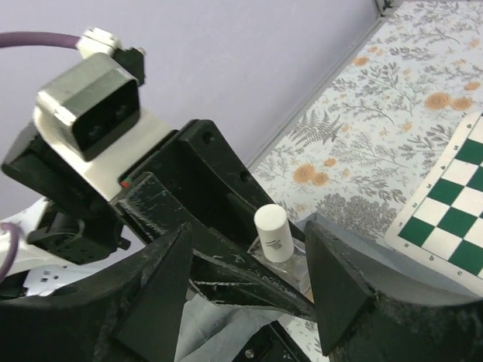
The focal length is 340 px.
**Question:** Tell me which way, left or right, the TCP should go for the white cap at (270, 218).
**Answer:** Right

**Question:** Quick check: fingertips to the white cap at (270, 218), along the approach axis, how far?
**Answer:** About 0.9 cm

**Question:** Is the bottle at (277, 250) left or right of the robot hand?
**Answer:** Right

